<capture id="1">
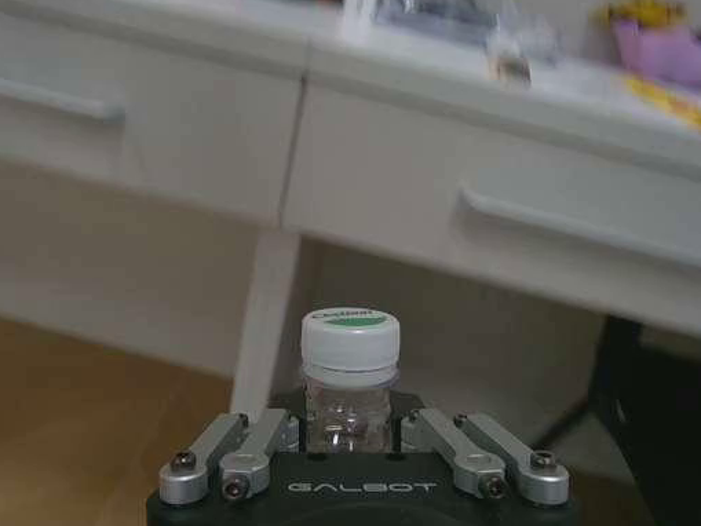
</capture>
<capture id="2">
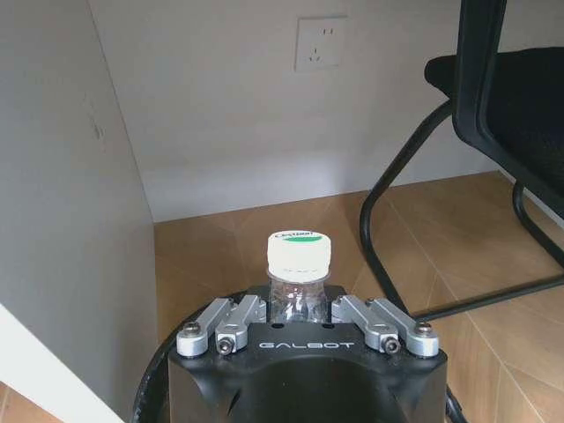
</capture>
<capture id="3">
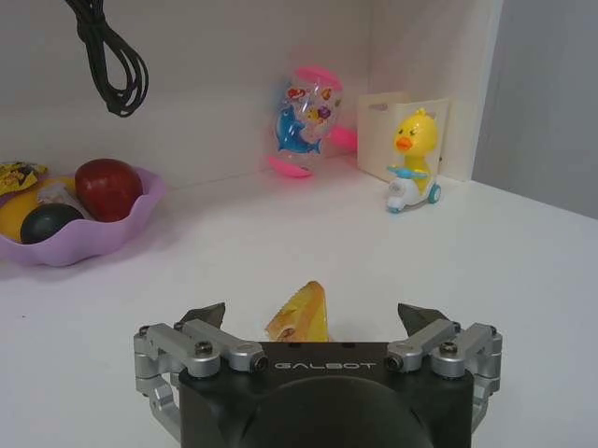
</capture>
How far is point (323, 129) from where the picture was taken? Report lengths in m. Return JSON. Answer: {"estimate_m": 0.564}
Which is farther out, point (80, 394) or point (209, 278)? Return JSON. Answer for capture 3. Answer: {"estimate": "point (209, 278)"}
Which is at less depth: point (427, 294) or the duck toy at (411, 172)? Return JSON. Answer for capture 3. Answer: {"estimate": "point (427, 294)"}
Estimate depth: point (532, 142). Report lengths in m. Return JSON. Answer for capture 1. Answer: {"estimate_m": 0.409}
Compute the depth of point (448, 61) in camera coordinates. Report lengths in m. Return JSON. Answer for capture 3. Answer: {"estimate_m": 0.537}
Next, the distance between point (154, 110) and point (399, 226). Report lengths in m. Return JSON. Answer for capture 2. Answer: {"estimate_m": 0.639}
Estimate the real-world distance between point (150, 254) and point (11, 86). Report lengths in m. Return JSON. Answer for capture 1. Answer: {"estimate_m": 0.628}
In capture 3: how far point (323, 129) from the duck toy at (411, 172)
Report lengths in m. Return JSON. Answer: {"estimate_m": 0.163}
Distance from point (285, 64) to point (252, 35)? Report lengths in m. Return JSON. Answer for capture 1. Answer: {"estimate_m": 0.031}
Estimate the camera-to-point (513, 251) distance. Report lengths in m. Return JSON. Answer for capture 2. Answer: {"estimate_m": 0.849}
